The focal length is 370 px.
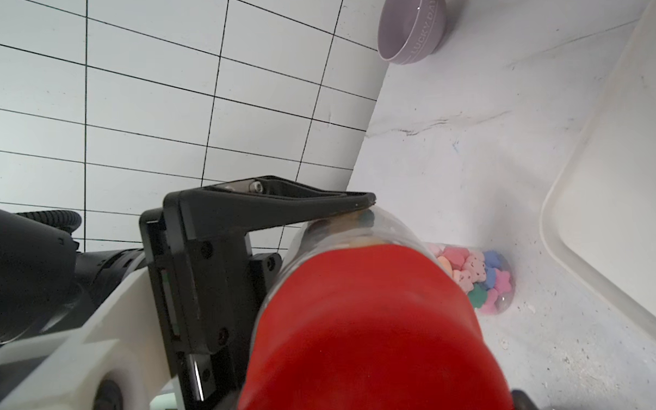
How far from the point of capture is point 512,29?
0.366 m

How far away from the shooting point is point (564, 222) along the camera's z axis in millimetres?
286

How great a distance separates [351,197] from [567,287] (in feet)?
0.749

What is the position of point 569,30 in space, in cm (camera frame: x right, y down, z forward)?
(21.8, -14.6, 30.2)

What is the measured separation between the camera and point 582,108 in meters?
0.284

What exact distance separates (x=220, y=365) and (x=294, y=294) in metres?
0.119

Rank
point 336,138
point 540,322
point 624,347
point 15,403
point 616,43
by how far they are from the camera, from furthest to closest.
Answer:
point 336,138 → point 540,322 → point 616,43 → point 624,347 → point 15,403

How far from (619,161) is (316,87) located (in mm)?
501

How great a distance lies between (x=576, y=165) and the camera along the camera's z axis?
0.280 metres

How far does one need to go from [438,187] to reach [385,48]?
0.205 metres

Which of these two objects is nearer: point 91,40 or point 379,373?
point 379,373

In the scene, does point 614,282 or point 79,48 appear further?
point 79,48

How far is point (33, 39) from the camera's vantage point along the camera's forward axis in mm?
538

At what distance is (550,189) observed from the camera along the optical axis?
29.3 centimetres

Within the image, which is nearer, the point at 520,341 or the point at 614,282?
the point at 614,282

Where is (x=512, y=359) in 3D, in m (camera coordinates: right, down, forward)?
(0.174, 0.136, 0.325)

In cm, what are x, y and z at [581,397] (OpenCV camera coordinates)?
(19.8, 14.0, 26.2)

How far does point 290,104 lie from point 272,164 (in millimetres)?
111

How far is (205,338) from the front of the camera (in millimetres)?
176

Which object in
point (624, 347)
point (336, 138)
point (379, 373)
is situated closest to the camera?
point (379, 373)

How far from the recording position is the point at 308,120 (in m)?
0.684

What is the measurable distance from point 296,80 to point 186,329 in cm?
52.9

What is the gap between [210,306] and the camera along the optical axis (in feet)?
0.589
